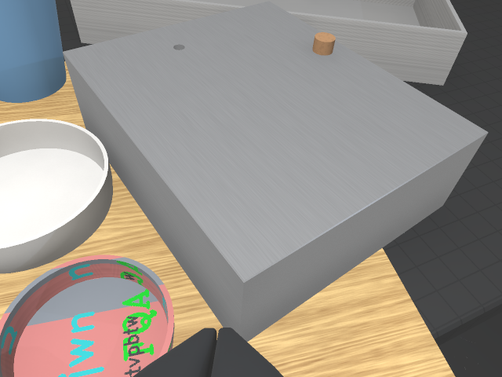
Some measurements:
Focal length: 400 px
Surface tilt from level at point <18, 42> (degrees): 82
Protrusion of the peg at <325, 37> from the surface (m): 0.010
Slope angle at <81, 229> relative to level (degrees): 86
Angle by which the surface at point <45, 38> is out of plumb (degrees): 8
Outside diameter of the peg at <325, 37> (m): 0.014
